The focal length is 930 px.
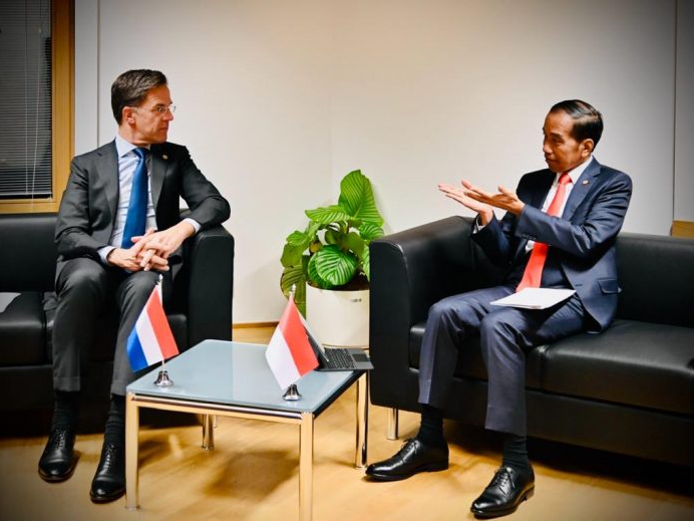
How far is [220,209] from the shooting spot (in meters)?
3.82

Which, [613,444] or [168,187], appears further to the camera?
[168,187]

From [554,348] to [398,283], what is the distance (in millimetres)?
616

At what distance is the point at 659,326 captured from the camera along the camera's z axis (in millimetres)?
3396

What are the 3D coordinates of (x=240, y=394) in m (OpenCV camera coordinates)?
(-0.33, 0.41, 2.86)

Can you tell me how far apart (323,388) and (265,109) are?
2.51 meters

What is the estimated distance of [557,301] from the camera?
10.4 ft

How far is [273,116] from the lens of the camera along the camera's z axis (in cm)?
511

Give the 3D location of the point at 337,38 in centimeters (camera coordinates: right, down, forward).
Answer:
(-5, -122, 516)

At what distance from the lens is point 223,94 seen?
499cm

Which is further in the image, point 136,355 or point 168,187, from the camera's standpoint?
point 168,187

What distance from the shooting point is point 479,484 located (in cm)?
318

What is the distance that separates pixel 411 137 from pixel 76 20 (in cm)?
180

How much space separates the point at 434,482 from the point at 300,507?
0.64 m

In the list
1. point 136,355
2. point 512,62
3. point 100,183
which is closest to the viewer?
point 136,355

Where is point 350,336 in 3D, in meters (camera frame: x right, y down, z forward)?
(0.02, 0.39, 4.80)

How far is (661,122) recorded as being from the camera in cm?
410

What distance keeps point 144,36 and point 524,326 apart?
2680 mm

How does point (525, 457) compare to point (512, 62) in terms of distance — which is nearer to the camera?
point (525, 457)

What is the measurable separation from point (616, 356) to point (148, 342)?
1.51 m

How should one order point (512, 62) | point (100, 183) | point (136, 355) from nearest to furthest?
point (136, 355) < point (100, 183) < point (512, 62)

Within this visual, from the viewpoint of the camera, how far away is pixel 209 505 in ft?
9.81

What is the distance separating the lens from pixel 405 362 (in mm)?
3463
